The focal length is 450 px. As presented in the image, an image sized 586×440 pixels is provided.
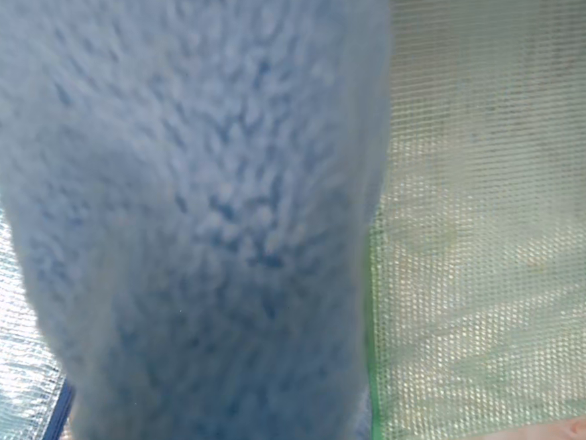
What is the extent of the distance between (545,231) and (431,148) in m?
0.077

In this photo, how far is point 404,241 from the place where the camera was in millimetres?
241

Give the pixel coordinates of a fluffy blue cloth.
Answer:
[178,171]

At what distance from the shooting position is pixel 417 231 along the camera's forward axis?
24.1cm

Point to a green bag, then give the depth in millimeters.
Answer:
(571, 102), 238 millimeters

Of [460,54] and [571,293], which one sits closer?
[460,54]

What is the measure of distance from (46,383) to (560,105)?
11.50 inches

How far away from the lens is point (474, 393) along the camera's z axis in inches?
10.71

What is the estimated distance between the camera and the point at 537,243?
0.255m

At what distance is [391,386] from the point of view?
0.859 feet

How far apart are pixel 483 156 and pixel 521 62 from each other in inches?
1.83

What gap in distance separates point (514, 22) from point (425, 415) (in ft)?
0.648

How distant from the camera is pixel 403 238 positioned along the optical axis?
0.240 m

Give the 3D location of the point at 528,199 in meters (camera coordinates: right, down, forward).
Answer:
(0.119, -0.012, 0.247)

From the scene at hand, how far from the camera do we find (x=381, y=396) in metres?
0.262

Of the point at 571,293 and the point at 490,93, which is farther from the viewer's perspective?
the point at 571,293

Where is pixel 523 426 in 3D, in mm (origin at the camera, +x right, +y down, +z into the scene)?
(126, 105, 283)

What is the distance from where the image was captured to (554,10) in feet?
0.734
